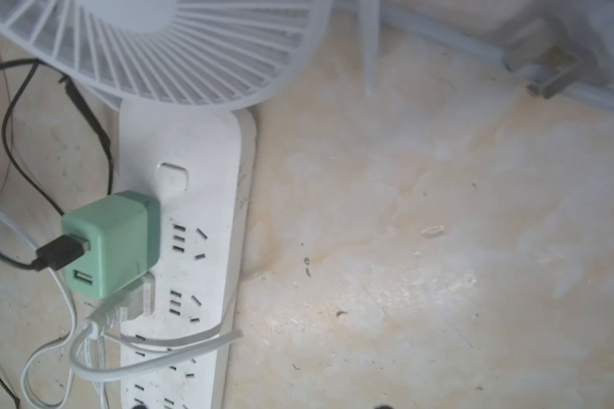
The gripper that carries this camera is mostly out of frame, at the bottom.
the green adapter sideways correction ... left by 70 mm
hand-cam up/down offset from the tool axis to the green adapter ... up by 9 mm
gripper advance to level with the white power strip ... 108 mm
